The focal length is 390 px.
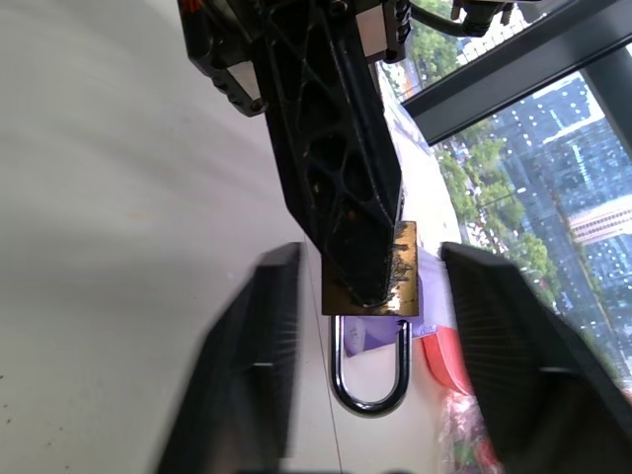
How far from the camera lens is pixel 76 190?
0.203 meters

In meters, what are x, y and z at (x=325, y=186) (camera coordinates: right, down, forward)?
(0.003, -0.012, 0.094)

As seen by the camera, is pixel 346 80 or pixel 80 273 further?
pixel 80 273

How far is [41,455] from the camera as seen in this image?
0.483ft

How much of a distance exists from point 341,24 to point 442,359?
0.371 meters

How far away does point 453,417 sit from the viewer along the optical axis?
382 mm

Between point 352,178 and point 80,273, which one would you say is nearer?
point 352,178

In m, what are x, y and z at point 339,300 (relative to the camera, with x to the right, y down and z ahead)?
(0.007, 0.016, 0.099)

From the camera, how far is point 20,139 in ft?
0.625

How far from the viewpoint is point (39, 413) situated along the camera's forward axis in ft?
0.499

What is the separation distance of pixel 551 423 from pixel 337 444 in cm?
24.1

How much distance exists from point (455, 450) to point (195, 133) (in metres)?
0.369

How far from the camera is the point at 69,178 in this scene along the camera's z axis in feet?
0.666

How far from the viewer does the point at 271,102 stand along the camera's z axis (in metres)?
0.099

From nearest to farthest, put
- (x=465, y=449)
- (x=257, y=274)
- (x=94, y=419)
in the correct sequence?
1. (x=257, y=274)
2. (x=94, y=419)
3. (x=465, y=449)

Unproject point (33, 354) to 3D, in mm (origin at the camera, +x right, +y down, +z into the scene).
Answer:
(-115, 48, 159)

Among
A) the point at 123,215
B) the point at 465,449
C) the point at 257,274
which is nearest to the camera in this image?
the point at 257,274

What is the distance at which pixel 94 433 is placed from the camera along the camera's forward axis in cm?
16.4

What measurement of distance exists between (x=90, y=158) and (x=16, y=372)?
11.8cm

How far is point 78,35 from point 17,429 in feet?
0.755

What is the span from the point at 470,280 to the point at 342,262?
0.096 ft

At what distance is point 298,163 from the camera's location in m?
0.097

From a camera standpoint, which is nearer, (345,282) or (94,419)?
(345,282)
